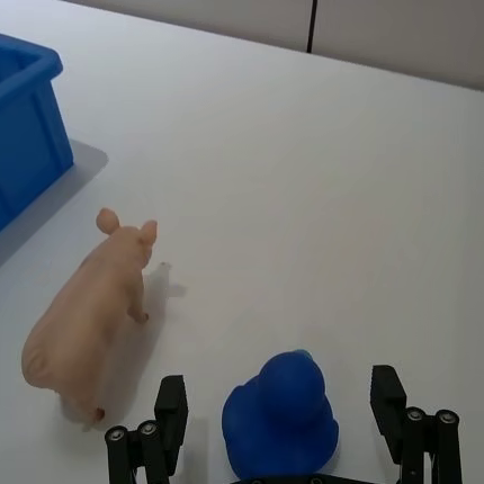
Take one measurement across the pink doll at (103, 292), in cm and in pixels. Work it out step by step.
Physical span ~ 7.9 cm
Edges: (58, 393), (133, 226)
Span in pixels = sqrt((133 - 58)**2 + (393 - 226)**2) = 183 px
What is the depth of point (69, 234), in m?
0.258
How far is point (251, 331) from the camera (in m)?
0.223
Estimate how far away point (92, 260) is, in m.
0.187
